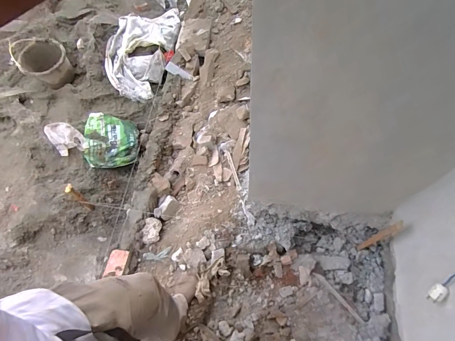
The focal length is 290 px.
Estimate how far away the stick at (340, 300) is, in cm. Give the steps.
Edge pixels: (315, 272), (363, 324)
Physical span ~ 29.2 cm
Span in pixels = sqrt((363 - 315)**2 + (324 - 272)**2) = 71 px
Distance = focal length * physical span / span in pixels = 290 * 29.2 / 71 = 119.3 cm
